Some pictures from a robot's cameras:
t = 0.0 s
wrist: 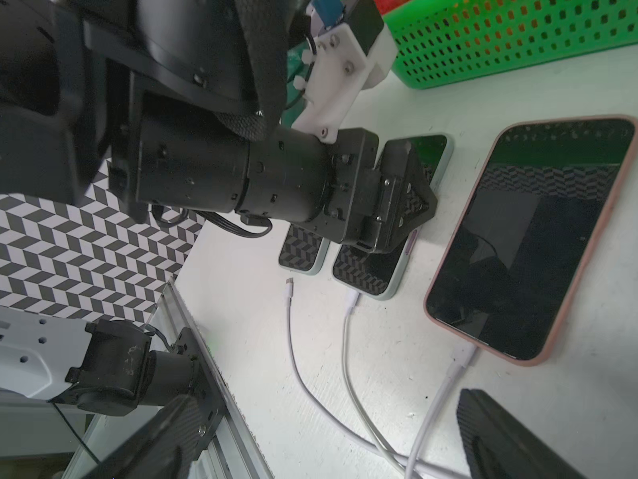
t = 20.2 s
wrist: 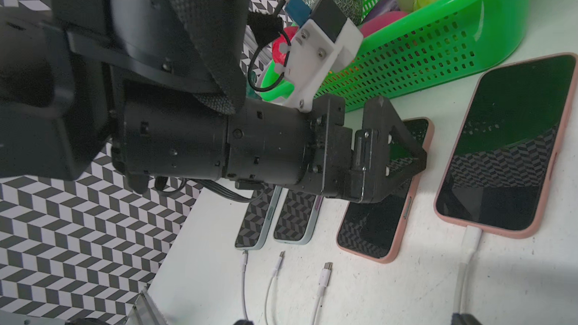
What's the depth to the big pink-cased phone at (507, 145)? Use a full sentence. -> The big pink-cased phone at (507, 145) lies at roughly 19.0cm from the camera.
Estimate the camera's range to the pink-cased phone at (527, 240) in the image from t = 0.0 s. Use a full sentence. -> The distance between the lens and the pink-cased phone at (527, 240) in the image from t = 0.0 s is 16.8cm.
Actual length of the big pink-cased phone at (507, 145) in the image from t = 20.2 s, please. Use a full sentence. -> At full length, the big pink-cased phone at (507, 145) in the image from t = 20.2 s measures close to 14.7cm.
